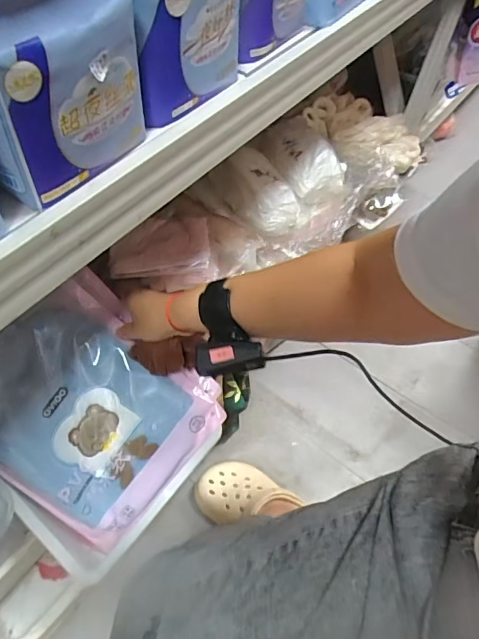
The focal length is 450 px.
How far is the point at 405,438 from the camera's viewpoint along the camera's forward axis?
0.893m

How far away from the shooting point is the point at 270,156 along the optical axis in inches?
31.26

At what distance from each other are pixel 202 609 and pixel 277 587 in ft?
0.207

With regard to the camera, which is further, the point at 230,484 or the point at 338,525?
the point at 230,484

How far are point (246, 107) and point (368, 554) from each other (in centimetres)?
41.4

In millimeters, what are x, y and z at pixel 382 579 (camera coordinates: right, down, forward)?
(107, 197, 363)

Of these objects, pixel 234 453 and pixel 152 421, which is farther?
pixel 234 453

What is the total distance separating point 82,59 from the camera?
279mm

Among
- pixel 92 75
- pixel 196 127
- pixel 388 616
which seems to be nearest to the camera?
pixel 92 75

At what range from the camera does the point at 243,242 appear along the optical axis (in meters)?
0.799

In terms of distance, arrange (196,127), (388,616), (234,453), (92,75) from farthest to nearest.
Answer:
(234,453), (196,127), (388,616), (92,75)

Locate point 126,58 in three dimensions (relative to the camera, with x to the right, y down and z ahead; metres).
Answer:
(-0.082, -0.188, 0.313)

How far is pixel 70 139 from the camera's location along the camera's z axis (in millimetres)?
305

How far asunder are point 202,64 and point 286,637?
0.467 metres

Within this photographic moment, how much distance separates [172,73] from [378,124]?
0.712 m

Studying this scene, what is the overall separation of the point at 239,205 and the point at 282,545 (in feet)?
1.829

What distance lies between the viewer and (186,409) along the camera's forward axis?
600 millimetres

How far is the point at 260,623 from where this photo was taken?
0.355m

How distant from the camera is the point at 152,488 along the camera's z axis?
0.588 meters

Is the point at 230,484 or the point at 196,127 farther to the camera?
the point at 230,484

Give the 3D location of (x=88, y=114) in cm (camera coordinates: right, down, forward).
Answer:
(-10.8, -14.6, 30.8)

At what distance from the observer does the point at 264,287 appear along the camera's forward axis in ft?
1.463

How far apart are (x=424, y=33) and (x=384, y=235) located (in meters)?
0.898
